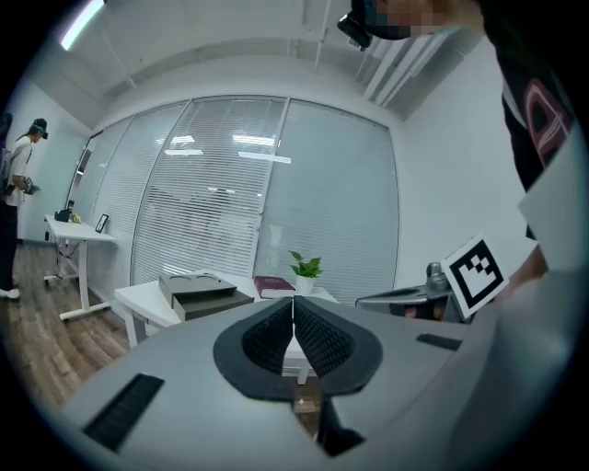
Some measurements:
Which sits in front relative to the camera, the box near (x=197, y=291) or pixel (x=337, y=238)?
the box near (x=197, y=291)
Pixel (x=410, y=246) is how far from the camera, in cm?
100.1 cm
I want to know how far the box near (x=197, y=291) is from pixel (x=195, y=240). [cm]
63.5 cm
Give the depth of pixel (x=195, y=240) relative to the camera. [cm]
85.3 cm
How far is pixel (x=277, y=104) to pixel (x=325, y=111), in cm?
46.9 cm
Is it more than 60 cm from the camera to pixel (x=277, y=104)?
yes
